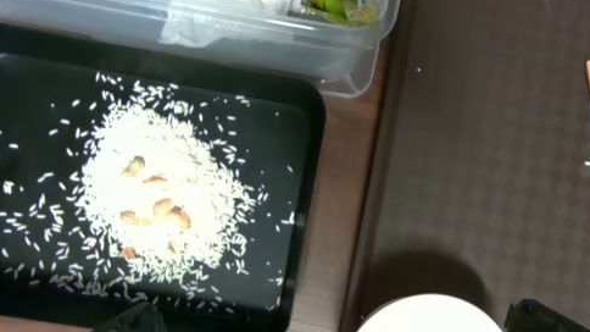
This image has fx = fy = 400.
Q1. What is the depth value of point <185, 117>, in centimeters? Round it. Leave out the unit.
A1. 32

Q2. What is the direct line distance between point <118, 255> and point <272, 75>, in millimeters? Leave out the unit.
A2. 176

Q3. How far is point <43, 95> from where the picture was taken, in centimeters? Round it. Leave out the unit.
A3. 32

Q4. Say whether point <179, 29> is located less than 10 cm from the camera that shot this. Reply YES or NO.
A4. NO.

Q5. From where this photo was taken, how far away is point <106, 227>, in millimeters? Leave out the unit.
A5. 308

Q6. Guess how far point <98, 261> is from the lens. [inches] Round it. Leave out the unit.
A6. 12

